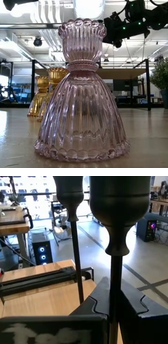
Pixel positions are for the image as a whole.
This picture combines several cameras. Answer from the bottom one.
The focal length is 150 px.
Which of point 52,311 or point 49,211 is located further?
point 49,211

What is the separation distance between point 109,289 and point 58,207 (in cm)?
428.6

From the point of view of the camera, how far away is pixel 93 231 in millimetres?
4183

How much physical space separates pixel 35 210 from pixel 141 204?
4.553 metres

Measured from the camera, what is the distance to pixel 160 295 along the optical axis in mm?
1727

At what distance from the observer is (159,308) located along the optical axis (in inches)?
2.36

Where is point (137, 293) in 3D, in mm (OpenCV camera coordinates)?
(27, 17, 75)

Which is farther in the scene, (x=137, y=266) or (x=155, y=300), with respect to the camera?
(x=137, y=266)

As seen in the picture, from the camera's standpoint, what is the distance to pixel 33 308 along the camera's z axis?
1.013 feet

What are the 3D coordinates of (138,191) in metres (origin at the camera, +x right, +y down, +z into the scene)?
(0.024, -0.030, 0.064)

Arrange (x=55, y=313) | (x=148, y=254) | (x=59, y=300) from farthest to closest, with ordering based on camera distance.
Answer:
(x=148, y=254) → (x=59, y=300) → (x=55, y=313)

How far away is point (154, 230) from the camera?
329.2 centimetres

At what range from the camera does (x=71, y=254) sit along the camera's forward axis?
9.506 feet

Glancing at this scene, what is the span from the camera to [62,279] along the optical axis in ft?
2.090

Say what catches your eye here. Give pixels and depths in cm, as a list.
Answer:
- black candle stick holder (114, 208): 6.6 cm

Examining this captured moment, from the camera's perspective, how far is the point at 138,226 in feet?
11.491

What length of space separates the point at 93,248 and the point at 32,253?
1.306 m

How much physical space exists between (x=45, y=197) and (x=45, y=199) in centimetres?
5.0
